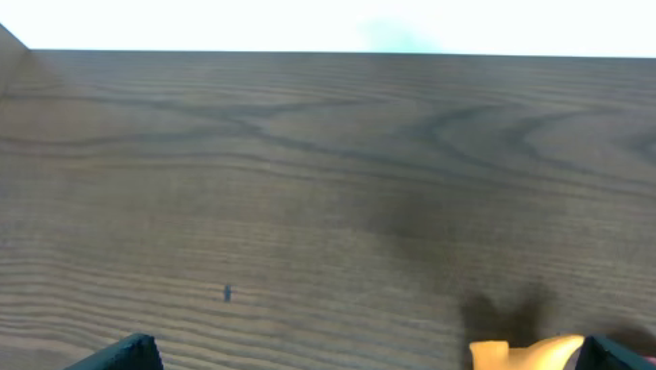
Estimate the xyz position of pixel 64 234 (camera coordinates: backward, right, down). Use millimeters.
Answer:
(-462, -268, 51)

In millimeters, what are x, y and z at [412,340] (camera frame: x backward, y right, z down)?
(-345, 68, 126)

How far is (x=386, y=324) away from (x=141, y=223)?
0.264m

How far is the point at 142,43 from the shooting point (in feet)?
1.828

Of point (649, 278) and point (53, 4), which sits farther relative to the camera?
point (53, 4)

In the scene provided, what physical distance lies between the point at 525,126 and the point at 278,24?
10.91 inches

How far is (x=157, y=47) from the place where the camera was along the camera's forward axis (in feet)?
1.835

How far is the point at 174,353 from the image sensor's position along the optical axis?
0.381m

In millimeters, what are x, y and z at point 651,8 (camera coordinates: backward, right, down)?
(-368, 284, -155)

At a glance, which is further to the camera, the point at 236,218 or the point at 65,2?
the point at 65,2

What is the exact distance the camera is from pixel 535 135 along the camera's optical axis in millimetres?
404

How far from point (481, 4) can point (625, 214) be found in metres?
0.227

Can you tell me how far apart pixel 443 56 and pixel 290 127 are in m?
0.180

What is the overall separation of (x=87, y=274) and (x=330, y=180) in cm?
25.2

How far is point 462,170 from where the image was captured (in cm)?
40.3

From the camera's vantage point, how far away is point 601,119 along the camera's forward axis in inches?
15.63

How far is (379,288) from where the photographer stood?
1.213 ft

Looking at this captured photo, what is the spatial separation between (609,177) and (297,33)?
34.4 centimetres

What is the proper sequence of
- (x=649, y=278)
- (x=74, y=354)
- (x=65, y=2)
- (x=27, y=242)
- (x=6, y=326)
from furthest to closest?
(x=65, y=2)
(x=27, y=242)
(x=6, y=326)
(x=74, y=354)
(x=649, y=278)

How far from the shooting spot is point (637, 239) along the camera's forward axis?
1.124ft

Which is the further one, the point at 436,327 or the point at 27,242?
the point at 27,242

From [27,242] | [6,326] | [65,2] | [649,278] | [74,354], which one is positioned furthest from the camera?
[65,2]

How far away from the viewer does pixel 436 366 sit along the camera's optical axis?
33.2 cm
